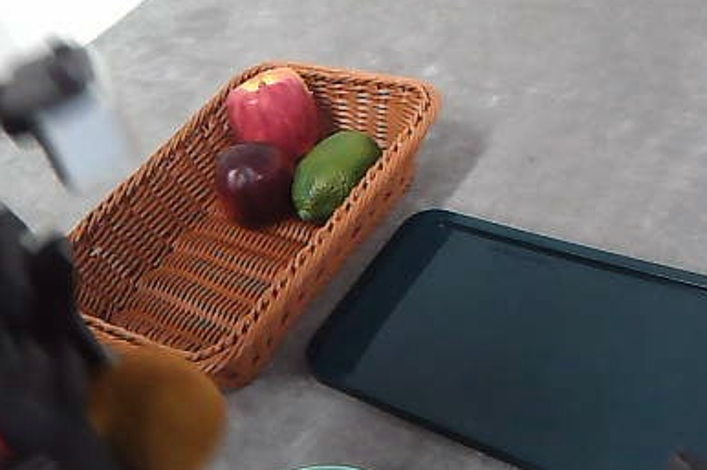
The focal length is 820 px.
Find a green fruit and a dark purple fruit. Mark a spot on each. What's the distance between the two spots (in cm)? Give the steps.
Green fruit: at (334, 170), depth ≈ 58.0 cm
Dark purple fruit: at (250, 178), depth ≈ 59.0 cm
Difference across the image ≈ 6.1 cm
Depth difference = 59.0 - 58.0 = 1.0 cm
Straight-line distance = sqrt(difference across the image^2 + depth difference^2) = sqrt(6.1^2 + 1.0^2) = 6.2 cm
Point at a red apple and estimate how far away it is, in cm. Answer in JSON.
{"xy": [273, 108], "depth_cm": 62.3}
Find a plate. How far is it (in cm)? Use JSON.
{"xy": [557, 350], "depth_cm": 49.6}
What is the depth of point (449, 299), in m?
0.54
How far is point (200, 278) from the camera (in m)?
0.60
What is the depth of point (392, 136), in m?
0.64
